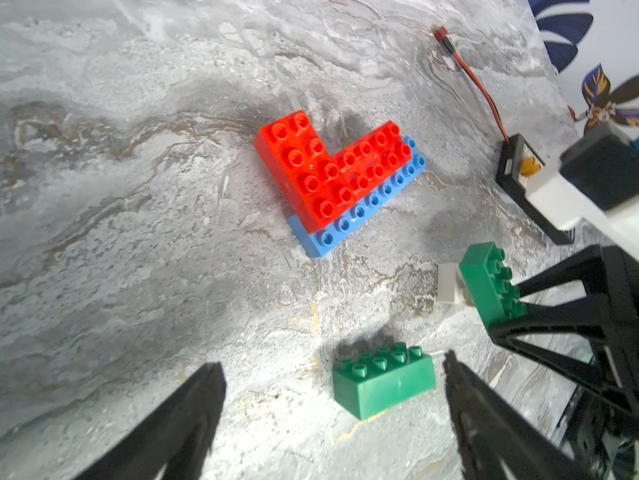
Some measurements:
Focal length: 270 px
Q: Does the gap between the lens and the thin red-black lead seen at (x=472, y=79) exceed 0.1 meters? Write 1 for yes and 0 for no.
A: 1
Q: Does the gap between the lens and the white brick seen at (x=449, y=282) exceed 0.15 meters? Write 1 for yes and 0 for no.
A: 1
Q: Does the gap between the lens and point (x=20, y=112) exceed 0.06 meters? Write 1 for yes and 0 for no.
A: 1
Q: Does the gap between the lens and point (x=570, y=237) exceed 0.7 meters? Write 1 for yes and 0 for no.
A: 0
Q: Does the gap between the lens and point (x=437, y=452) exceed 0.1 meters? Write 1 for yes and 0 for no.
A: 1
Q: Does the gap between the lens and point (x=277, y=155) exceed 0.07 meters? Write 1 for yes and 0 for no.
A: 1
